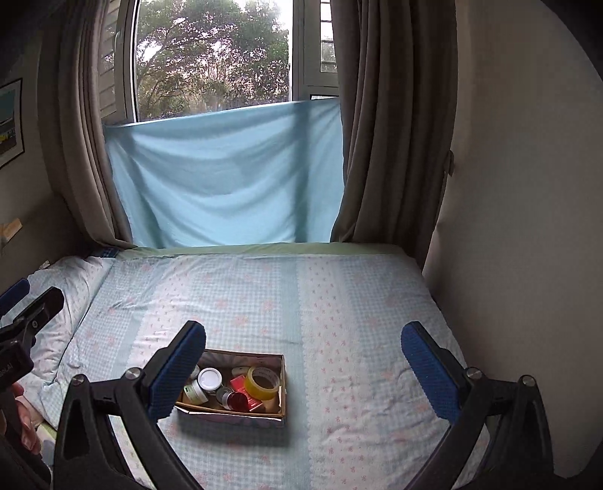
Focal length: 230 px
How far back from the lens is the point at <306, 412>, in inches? about 20.0 inches
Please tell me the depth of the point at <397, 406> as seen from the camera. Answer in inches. about 19.5 inches
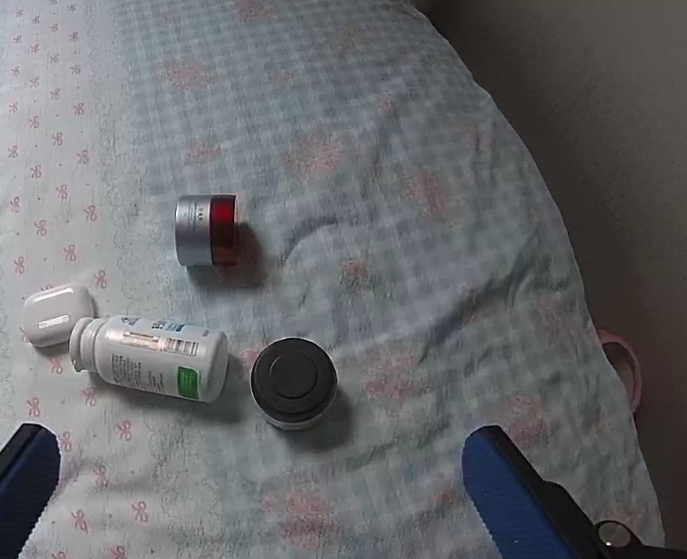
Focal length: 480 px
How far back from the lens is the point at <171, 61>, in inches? about 16.5 inches
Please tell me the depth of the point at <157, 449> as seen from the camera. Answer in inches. about 11.6 inches
